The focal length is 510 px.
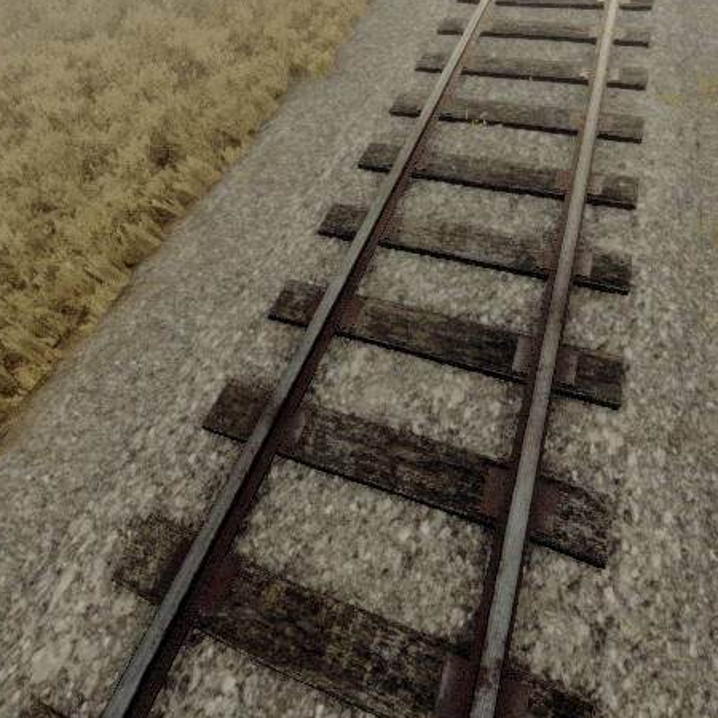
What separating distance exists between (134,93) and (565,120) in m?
5.57

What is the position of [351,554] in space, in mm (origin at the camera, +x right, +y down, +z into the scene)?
(-48, 1082, 2952)

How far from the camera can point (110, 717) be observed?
240 cm

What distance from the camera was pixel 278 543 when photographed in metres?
3.01

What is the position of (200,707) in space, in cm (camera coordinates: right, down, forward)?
(-79, 170, 261)

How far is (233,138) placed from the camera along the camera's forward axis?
621 cm

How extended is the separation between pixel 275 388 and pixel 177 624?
139 cm

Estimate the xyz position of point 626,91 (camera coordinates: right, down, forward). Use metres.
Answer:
(2.83, -2.85, 5.34)

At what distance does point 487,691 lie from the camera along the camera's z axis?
7.79 ft

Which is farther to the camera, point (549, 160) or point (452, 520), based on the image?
point (549, 160)

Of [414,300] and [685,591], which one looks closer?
[685,591]

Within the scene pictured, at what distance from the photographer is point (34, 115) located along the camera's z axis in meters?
6.98

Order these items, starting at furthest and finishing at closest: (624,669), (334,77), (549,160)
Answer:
1. (334,77)
2. (549,160)
3. (624,669)

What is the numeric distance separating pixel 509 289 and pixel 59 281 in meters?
4.14

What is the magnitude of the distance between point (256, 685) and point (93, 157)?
6283mm

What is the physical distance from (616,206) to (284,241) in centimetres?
286

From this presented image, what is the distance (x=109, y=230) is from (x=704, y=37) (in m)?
7.34

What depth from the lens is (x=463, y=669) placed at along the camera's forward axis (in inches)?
101

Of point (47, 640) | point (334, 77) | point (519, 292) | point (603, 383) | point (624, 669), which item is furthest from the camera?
point (334, 77)

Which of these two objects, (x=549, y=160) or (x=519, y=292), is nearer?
(x=519, y=292)

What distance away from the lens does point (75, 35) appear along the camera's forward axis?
836 cm

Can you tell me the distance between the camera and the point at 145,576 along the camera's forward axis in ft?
9.51

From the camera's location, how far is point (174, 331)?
4143mm
